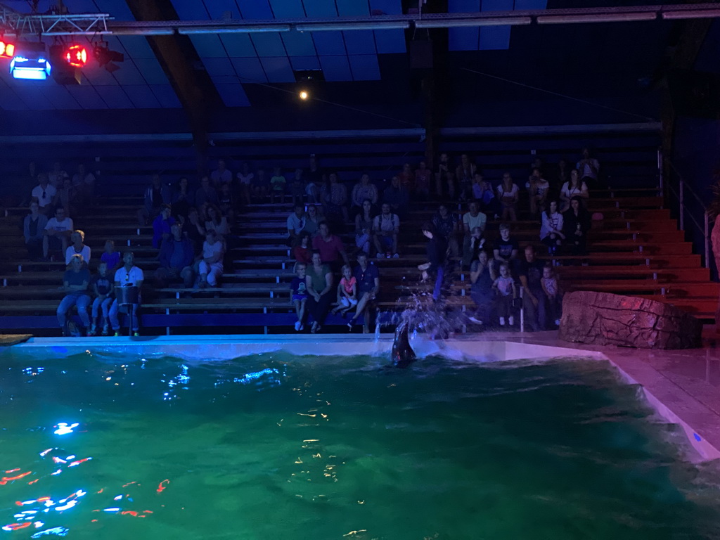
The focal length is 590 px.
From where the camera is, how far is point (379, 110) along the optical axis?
1276cm

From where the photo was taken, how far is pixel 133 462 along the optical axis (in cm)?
400

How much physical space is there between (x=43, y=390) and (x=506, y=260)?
6.19 meters

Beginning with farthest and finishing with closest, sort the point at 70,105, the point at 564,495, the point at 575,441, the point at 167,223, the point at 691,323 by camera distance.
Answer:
the point at 70,105 > the point at 167,223 > the point at 691,323 > the point at 575,441 > the point at 564,495

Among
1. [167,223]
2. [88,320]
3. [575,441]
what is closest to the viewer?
[575,441]

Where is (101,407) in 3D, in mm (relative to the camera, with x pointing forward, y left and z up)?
(5277, 2306, -1226)

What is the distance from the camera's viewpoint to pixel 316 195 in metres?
11.7

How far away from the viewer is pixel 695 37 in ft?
33.5

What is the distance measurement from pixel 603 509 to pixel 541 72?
1017 cm

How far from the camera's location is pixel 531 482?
351 cm

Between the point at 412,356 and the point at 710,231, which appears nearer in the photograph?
the point at 412,356

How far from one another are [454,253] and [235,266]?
393 centimetres

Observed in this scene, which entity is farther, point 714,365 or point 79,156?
point 79,156

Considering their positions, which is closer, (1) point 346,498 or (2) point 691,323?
(1) point 346,498

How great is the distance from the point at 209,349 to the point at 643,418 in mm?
4857

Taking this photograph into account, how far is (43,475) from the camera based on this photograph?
3.79 metres

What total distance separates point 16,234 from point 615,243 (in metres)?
11.2

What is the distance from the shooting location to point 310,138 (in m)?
13.1

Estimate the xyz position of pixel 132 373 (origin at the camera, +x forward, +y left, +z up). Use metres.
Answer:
(6.50, 2.50, -1.13)

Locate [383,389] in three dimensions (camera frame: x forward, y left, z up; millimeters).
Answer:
(5691, -227, -1147)

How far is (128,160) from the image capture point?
13727 millimetres

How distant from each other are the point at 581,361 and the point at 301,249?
4817 mm

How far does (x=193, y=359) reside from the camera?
281 inches
